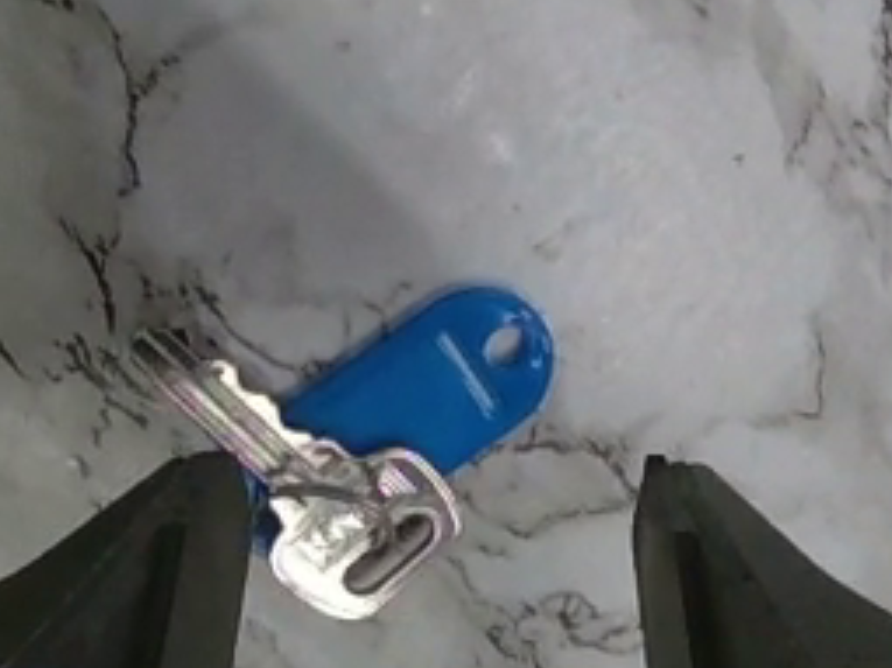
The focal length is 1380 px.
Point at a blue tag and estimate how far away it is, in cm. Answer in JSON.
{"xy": [456, 379], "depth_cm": 18.2}
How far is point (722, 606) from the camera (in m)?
0.11
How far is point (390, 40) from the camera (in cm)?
16.2
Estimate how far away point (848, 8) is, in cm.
18.2
